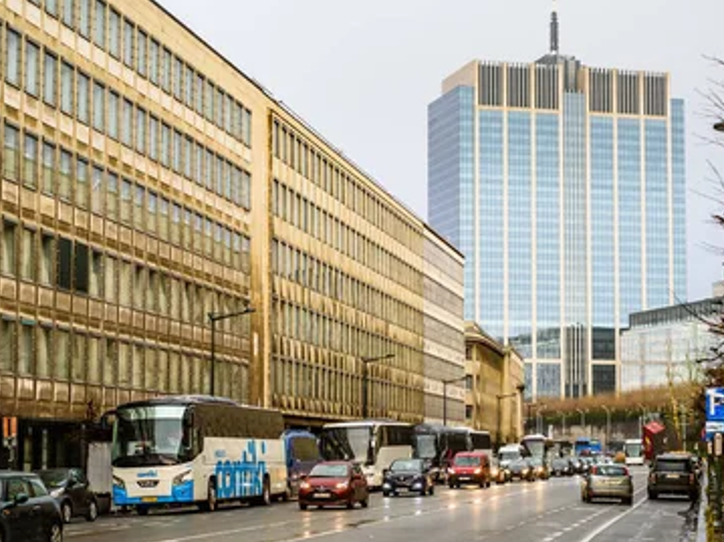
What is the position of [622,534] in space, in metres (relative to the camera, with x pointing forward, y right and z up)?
(36.63, 6.09, -6.18)

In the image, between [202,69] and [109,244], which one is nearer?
[109,244]

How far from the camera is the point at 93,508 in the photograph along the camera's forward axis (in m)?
47.9

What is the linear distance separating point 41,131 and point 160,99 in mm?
13780

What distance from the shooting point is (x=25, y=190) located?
57.3 metres

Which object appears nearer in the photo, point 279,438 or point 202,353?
point 279,438

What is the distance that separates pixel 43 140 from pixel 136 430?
1351cm

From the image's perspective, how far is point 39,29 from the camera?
58.9 meters

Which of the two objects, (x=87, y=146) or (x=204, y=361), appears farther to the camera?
(x=204, y=361)

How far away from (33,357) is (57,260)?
14.4ft

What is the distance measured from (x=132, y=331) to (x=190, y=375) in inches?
339

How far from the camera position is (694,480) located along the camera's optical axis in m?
65.6

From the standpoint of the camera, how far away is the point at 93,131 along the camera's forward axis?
6376cm

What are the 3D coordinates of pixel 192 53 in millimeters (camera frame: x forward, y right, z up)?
(77023, -8303, 10673)

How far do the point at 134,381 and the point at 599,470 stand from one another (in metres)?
20.7

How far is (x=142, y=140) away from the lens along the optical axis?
69286mm

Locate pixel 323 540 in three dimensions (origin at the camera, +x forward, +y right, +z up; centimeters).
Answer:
(3198, -78, -552)

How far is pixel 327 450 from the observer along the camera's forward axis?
77.2 m

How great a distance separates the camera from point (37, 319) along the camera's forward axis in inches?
2284

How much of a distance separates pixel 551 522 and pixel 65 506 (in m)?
14.1

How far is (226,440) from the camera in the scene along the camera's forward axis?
55328mm
